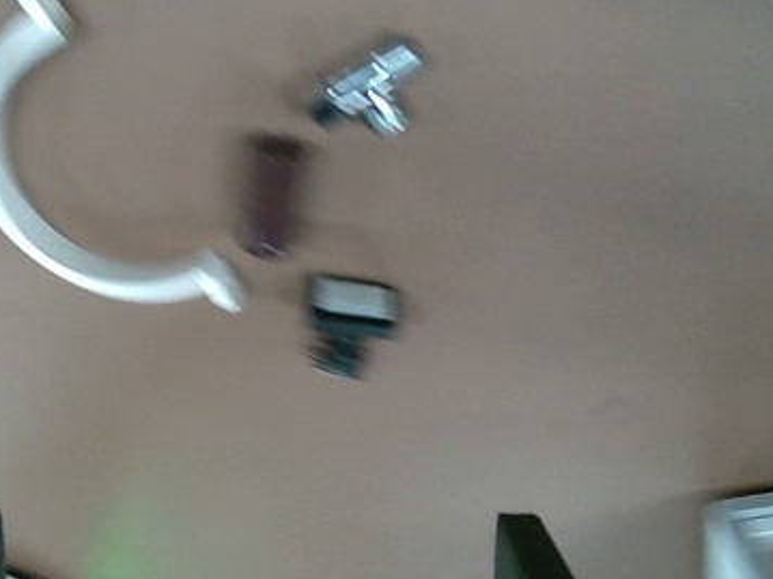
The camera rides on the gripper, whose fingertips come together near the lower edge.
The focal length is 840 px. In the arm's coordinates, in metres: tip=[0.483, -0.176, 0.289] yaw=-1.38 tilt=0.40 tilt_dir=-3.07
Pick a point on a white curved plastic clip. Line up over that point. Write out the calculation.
White curved plastic clip: at (3, 188)
Where the gripper would land: (306, 93)
Offset right in the picture ≈ -0.164 m
Offset up in the picture ≈ -0.049 m
Picture right, in the arm's axes = (cos(yaw), sin(yaw)) = (cos(-1.38), sin(-1.38)) = (0.190, -0.982)
Picture up, in the arm's axes = (-sin(yaw), cos(yaw)) = (0.982, 0.190)
Move = offset right × picture right + offset up × picture up = -0.164 × (0.190, -0.982) + (-0.049) × (0.982, 0.190) = (-0.079, 0.152) m
New position = tip + move = (0.483, -0.176) + (-0.079, 0.152) = (0.404, -0.024) m
Distance to move = √((-0.079)² + 0.152²) = 0.171 m
Already lined up (within 0.02 m)? 0.171 ≥ 0.02, so no
